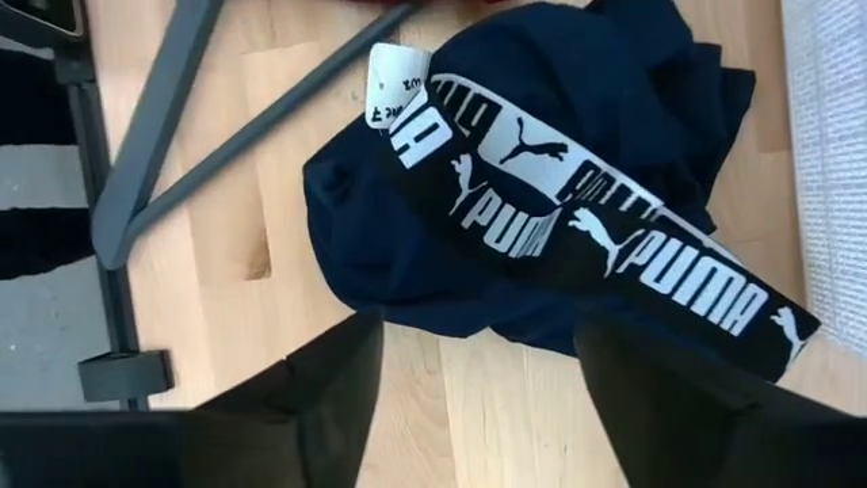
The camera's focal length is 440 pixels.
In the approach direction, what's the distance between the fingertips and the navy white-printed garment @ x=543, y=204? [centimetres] 11.9 centimetres
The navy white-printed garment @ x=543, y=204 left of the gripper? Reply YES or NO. NO
